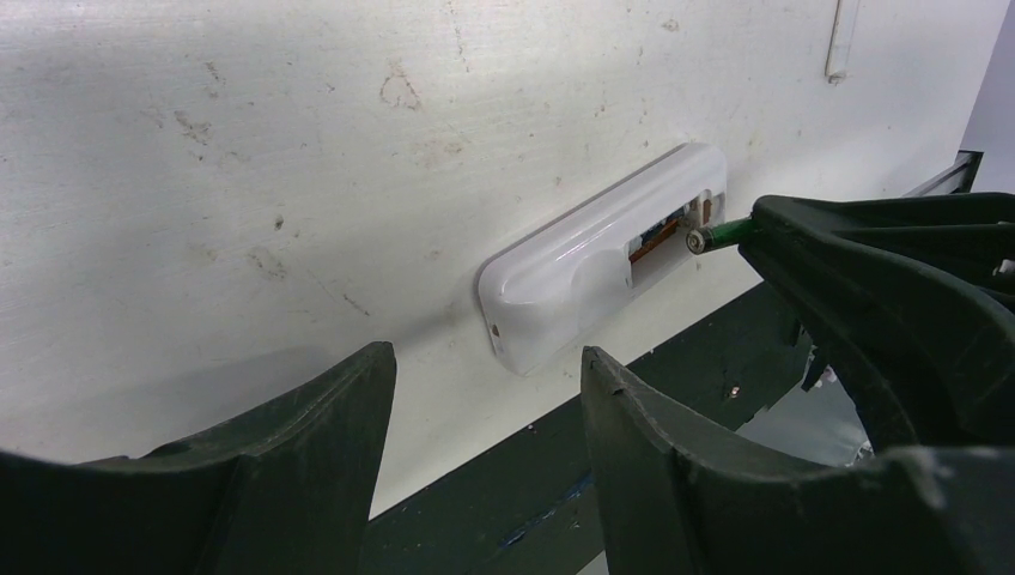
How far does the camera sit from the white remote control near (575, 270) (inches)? Looks like 7 inches.
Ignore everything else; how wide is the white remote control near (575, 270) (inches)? Looks like 2 inches.
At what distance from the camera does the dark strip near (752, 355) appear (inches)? About 14 inches.
